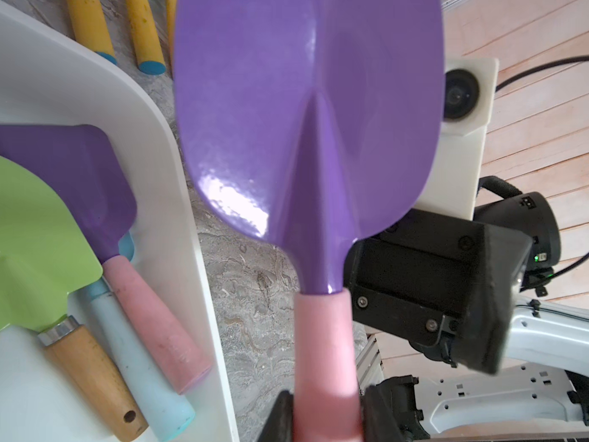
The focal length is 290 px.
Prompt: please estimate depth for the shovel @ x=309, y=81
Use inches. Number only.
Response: 2.9

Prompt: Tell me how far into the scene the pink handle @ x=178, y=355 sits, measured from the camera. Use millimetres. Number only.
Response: 189

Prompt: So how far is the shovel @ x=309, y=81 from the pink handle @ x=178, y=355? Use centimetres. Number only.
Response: 18.6

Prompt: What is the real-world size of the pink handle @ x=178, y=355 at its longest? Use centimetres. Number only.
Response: 10.0

